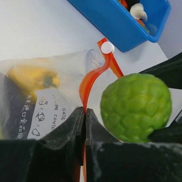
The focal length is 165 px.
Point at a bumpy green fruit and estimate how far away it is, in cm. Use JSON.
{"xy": [136, 107], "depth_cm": 14.4}
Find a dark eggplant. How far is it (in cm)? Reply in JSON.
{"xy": [5, 102], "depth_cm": 29.7}
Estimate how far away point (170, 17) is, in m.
0.705
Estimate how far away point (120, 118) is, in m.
0.151
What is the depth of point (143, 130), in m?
0.146
